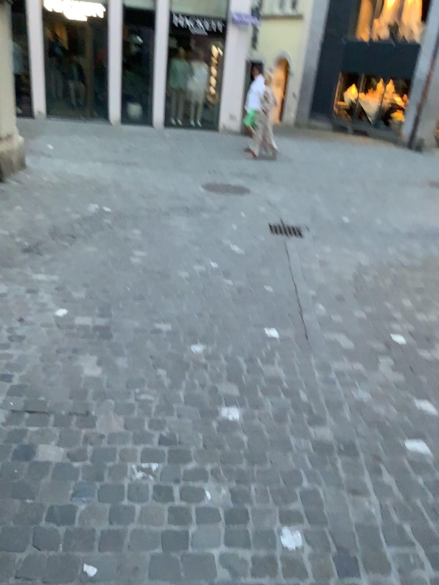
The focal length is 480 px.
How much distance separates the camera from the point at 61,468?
1.84m

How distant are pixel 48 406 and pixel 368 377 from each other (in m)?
1.73

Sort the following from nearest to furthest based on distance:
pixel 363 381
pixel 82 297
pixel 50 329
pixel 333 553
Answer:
pixel 333 553 → pixel 363 381 → pixel 50 329 → pixel 82 297

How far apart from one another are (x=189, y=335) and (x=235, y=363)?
1.33ft

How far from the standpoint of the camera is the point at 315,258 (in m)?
4.95

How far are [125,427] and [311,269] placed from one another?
2.90 m

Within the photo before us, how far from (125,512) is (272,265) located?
318 centimetres

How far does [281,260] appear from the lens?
15.6ft

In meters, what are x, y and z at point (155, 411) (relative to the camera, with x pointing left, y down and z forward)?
(0.29, 0.58, 2.24)

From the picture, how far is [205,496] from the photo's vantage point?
1793 millimetres

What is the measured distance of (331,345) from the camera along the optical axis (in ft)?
10.3

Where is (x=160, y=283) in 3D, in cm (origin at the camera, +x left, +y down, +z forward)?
(47, -2, 385)

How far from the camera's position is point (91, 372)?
2.49 m

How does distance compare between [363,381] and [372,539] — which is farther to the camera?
[363,381]

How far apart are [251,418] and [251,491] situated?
1.54 ft

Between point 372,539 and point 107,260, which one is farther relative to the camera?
point 107,260

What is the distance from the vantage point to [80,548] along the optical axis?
1.52 m

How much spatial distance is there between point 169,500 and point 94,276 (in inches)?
94.2

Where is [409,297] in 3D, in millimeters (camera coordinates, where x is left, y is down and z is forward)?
(-1615, 93, 4105)

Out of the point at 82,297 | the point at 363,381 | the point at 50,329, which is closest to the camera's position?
the point at 363,381

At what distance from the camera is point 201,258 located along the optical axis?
454cm

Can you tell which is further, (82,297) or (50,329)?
(82,297)

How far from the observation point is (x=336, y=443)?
2168 mm
